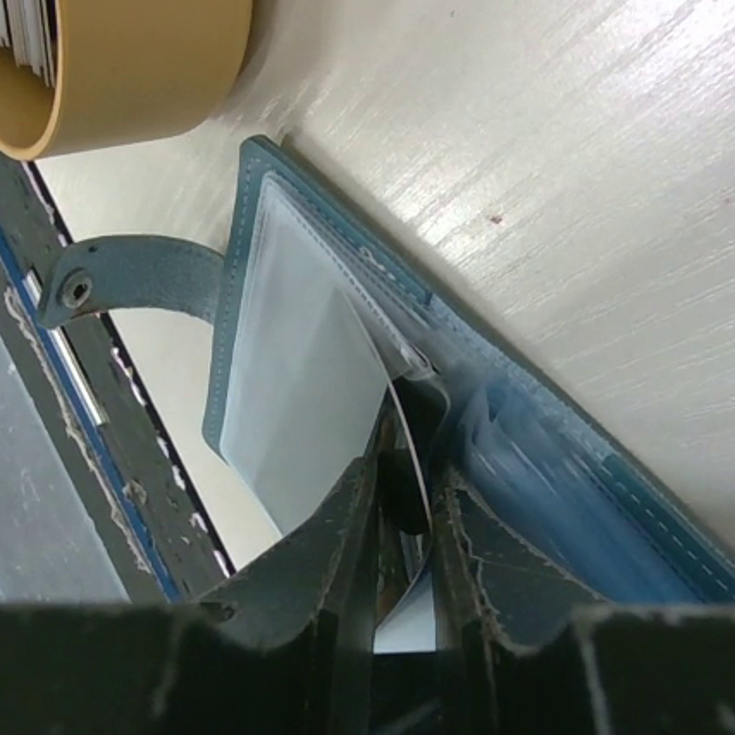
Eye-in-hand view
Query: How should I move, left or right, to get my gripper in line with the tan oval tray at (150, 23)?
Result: It's left for the tan oval tray at (150, 23).
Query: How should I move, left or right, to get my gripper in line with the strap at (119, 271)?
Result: It's left for the strap at (119, 271).
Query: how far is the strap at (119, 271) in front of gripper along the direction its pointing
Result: 5.8 centimeters or so.
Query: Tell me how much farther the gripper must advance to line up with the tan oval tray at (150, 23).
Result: Roughly 4.9 centimeters.
